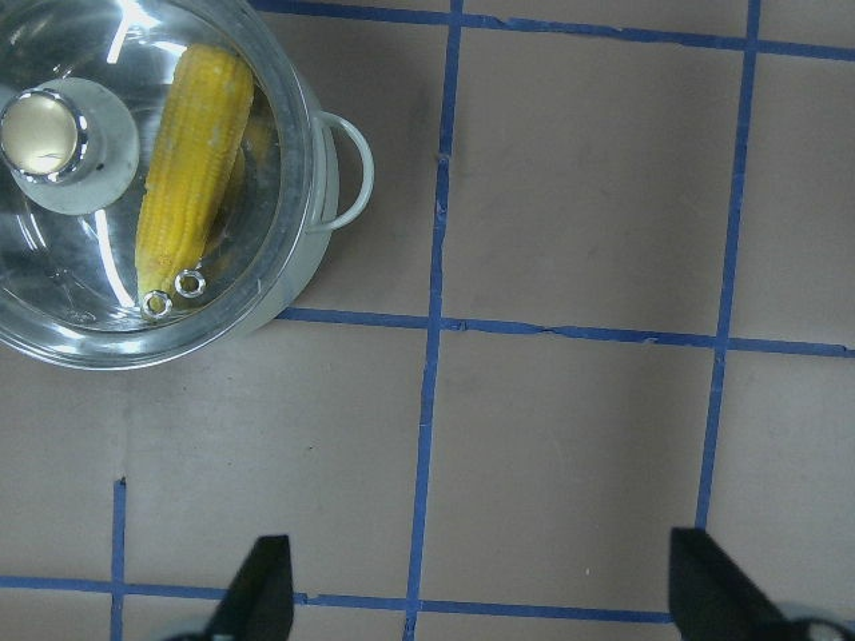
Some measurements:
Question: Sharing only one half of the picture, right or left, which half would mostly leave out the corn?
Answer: right

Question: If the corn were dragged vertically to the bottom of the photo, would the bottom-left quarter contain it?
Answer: yes

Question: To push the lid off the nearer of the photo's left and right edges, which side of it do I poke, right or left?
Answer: right

